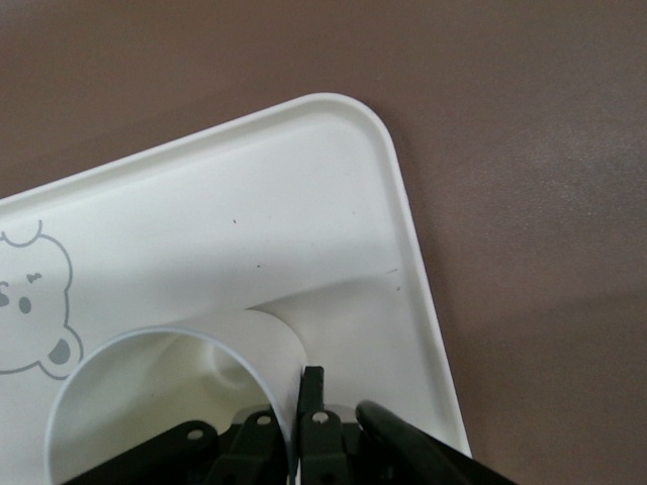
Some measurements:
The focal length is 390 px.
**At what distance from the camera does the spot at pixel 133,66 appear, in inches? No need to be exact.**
The depth is 8 inches.

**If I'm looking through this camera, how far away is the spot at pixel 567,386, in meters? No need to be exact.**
Roughly 0.17 meters.

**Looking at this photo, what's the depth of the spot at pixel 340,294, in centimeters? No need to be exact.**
Close to 18 centimeters.

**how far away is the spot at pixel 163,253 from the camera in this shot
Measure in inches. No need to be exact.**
Around 8 inches.

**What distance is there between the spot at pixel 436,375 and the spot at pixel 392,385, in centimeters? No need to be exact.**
Estimated: 2 centimeters.

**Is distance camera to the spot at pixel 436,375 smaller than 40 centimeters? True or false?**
true

